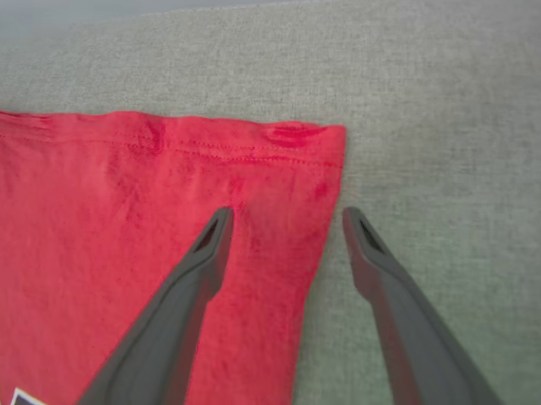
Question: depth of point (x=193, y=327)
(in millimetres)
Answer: around 68 millimetres

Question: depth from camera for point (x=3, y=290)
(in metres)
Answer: around 0.146 metres

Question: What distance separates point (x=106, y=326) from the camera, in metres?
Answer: around 0.130 metres

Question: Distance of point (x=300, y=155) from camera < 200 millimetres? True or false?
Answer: true

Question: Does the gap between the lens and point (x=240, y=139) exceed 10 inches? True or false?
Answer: false

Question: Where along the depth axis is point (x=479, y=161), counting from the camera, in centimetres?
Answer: around 11.4 centimetres

